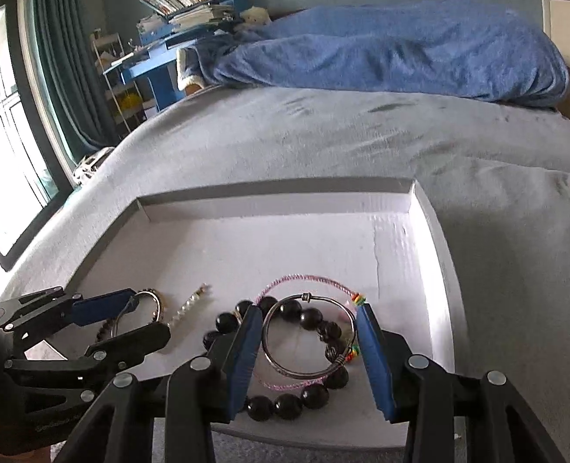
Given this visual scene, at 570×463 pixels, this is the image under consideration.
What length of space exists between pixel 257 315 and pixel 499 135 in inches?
20.02

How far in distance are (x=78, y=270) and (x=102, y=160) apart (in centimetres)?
151.1

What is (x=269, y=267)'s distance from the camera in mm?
204

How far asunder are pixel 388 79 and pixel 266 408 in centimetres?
84.9

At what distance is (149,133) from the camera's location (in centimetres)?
58.4

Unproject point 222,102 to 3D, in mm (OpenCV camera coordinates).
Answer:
(-196, -396, 745)

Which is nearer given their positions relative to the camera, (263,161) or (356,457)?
(356,457)

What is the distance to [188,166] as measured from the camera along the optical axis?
40.5 centimetres

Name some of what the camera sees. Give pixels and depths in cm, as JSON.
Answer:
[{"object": "rumpled blue blanket", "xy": [397, 49], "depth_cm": 63.4}, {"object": "shallow white cardboard tray", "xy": [434, 240], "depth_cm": 15.5}]

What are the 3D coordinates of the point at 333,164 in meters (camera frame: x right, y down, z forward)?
(0.058, -0.083, 0.320)

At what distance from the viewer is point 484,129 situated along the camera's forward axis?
36.4 cm

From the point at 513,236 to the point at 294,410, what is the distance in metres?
0.229

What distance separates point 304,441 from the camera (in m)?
0.106

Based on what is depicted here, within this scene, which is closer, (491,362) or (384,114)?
(491,362)

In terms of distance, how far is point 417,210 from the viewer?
0.190 m

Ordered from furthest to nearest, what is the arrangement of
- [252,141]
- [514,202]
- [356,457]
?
[252,141]
[514,202]
[356,457]

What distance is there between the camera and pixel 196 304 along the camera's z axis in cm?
19.0

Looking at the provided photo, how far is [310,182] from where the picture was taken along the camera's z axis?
0.224 meters
